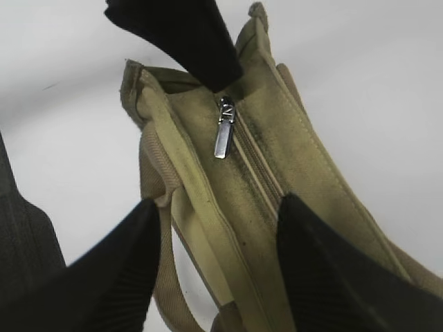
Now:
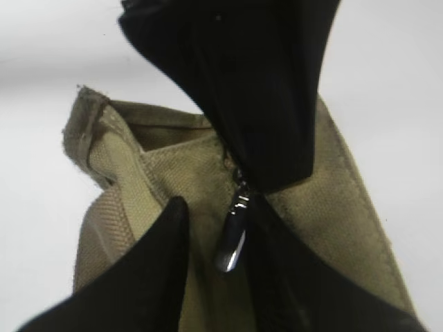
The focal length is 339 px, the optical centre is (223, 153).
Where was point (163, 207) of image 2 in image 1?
[176, 126]
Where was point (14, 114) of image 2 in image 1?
[85, 117]
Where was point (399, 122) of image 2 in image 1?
[390, 58]
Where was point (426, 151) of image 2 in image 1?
[418, 77]
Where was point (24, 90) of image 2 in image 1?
[89, 98]
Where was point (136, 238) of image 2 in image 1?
[167, 149]
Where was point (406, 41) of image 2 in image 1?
out of view
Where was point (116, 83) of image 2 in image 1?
hidden
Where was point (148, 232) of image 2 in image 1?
on the gripper
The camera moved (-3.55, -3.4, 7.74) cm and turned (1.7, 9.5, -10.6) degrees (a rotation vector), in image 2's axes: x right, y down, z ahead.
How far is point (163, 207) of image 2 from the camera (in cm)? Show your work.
Match in image 1: (176, 126)
Lens distortion: small
With the camera's turn undone = (176, 126) rotated by (-1.7, -9.5, 10.6) degrees = (122, 121)
Parallax in y = 121 − 207 = -86 px
Pixels from centre = 121 − 153 = -32 px
Depth = (focal length × move down − pixels from centre × move ahead) / parallax = (339 × (-3.4) − (-32) × 7.74) / (-86) = (-1152.6 − (-247.68)) / (-86) = -904.92 / (-86) = 10.5 cm
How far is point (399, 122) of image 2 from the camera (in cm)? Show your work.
Match in image 1: (390, 58)
Lens distortion: small
With the camera's turn undone = (390, 58) rotated by (-1.7, -9.5, 10.6) degrees = (337, 100)
Parallax in x = 337 − 399 = -62 px
Pixels from centre = 337 − 223 = 114 px
Depth = (focal length × move right − pixels from centre × move ahead) / parallax = (339 × (-3.55) − 114 × 7.74) / (-62) = (-1203.45 − 882.36) / (-62) = -2085.81 / (-62) = 33.6 cm
